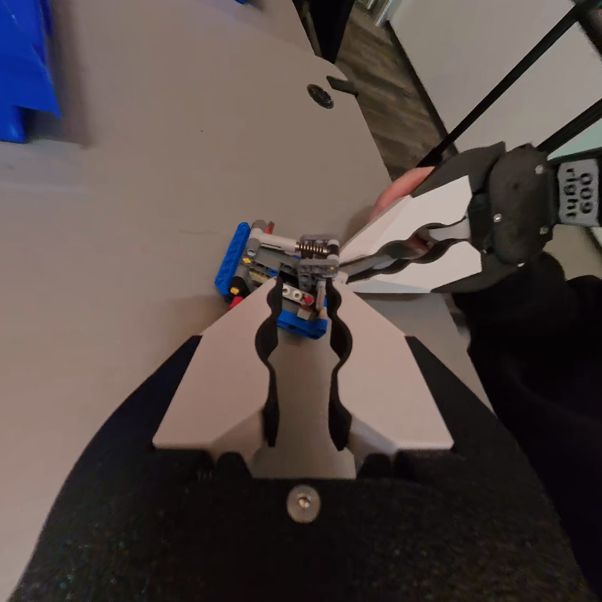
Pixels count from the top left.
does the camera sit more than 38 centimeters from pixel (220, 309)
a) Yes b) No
b)
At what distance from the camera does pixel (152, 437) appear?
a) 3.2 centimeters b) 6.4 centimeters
b)
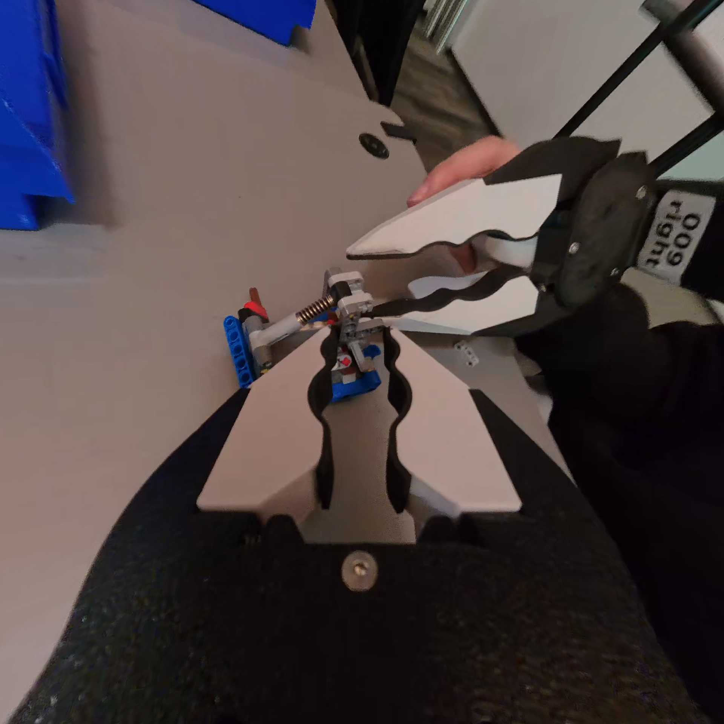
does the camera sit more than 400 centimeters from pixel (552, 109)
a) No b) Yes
a)
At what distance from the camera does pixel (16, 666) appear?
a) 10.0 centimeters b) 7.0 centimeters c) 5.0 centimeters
a)
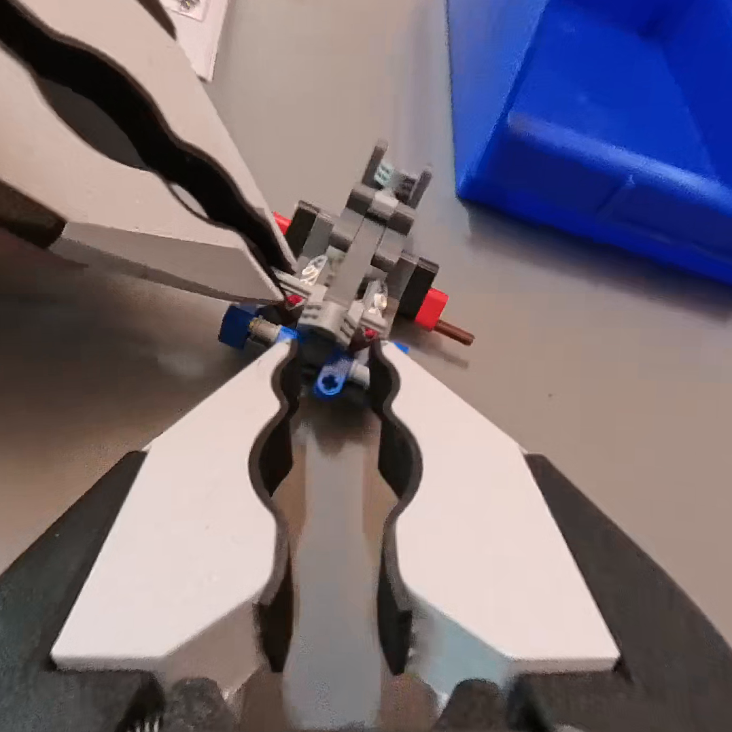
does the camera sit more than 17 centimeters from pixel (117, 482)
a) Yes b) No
b)
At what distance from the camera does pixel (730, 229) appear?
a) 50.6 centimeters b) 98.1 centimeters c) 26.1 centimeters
c)
